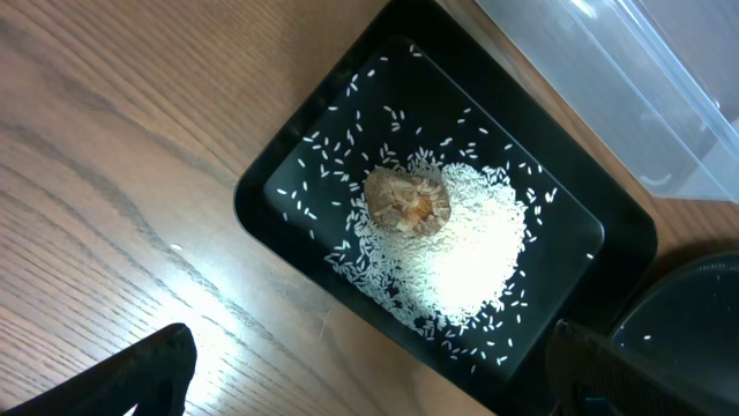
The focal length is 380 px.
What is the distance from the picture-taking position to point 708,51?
342mm

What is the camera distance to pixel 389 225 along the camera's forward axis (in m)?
0.263

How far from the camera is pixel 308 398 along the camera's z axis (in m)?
0.271

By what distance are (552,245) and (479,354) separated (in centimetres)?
10.7

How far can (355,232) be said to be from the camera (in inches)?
10.64

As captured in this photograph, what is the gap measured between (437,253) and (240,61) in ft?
0.638

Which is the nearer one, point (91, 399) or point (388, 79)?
point (91, 399)

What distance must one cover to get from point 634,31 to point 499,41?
9.9 centimetres

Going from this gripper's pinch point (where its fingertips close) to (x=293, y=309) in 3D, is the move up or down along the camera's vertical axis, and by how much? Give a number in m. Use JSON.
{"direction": "down", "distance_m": 0.038}

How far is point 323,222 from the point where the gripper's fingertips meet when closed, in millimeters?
175

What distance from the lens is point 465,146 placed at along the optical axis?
286 mm

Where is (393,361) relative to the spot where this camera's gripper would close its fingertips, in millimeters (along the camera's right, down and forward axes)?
(17, 82, 189)

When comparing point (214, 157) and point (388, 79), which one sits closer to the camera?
point (214, 157)

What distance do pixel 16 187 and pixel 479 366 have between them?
34.1 cm

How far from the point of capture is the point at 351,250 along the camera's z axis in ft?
0.886

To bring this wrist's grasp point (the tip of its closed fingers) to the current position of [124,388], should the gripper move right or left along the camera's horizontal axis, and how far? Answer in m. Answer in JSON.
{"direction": "left", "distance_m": 0.046}

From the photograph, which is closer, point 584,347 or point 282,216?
point 584,347

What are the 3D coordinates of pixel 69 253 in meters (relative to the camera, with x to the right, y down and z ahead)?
(-0.192, 0.029, 0.235)

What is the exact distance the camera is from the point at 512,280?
301 mm

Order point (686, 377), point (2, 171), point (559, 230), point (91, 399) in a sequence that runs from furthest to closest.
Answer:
point (686, 377), point (559, 230), point (2, 171), point (91, 399)

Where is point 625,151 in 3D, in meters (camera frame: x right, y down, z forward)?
(0.212, -0.048, 0.312)

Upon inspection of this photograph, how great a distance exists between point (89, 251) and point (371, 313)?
0.190m

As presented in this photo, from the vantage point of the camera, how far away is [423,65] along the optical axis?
0.277 m

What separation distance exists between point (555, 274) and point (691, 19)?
0.265 metres

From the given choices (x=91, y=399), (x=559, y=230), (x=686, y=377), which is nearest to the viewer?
(x=91, y=399)

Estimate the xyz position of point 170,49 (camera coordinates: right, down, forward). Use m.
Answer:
(-0.132, -0.104, 0.243)

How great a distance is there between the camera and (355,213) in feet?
0.884
